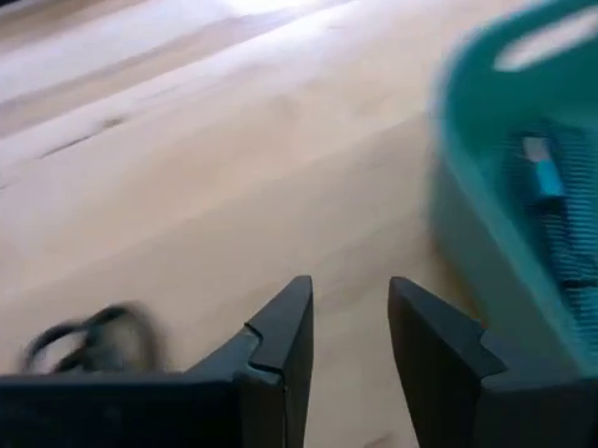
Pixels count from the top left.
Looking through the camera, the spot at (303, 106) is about 216 mm away.
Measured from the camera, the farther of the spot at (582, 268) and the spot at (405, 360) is the spot at (582, 268).
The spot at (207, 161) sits 207 mm from the camera.
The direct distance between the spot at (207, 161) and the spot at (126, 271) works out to 65 mm.
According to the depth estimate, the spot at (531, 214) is 172 mm from the camera.
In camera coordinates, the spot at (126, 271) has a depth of 189 mm.
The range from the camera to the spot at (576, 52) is 157 mm.
